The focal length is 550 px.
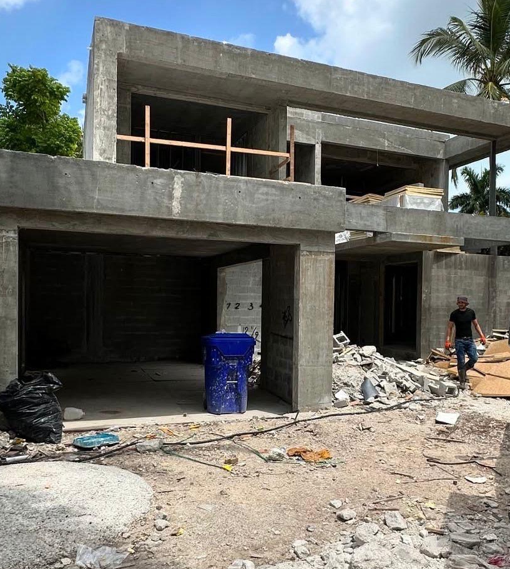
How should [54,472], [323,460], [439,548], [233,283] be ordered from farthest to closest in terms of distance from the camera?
[233,283]
[323,460]
[54,472]
[439,548]

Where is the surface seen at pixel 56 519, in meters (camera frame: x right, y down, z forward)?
(-1.62, 1.93, 4.58)

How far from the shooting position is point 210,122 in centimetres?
1308

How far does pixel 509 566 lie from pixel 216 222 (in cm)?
600

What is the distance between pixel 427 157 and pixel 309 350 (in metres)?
11.3

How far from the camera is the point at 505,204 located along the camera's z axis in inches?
1473

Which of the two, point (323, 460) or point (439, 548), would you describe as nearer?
point (439, 548)

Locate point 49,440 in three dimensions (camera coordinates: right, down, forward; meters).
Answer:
(-2.67, 2.03, 7.30)

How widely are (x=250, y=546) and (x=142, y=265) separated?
1214 centimetres

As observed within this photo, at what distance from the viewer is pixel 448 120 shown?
13.2 m

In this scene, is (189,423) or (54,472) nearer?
(54,472)

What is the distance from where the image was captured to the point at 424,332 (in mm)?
15442

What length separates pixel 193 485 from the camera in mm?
5849

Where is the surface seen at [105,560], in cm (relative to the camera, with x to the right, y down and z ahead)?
(-110, 205, 410)

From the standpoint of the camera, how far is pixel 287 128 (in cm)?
1337

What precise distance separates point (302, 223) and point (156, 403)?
13.4 feet

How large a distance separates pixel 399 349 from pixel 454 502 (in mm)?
12288

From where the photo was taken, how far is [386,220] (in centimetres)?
1408

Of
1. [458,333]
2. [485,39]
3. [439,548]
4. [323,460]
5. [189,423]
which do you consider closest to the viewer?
[439,548]

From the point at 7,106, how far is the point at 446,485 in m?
28.9

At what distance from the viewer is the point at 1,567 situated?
13.0 feet

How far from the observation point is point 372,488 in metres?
5.73
